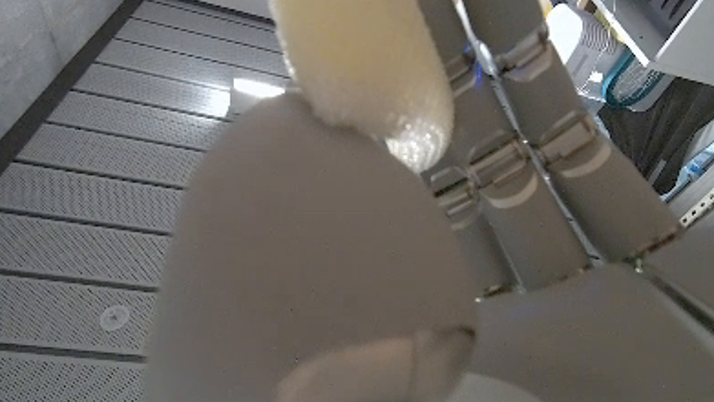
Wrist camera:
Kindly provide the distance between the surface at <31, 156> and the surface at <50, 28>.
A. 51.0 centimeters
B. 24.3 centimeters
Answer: A
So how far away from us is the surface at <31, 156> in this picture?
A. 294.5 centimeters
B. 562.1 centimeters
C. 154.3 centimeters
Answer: C
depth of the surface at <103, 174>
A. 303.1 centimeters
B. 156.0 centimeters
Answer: B
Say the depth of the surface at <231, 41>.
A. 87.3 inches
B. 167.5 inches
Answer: A
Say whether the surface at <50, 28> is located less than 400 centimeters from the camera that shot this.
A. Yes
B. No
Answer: A
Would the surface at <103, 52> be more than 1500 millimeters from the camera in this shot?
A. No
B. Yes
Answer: B
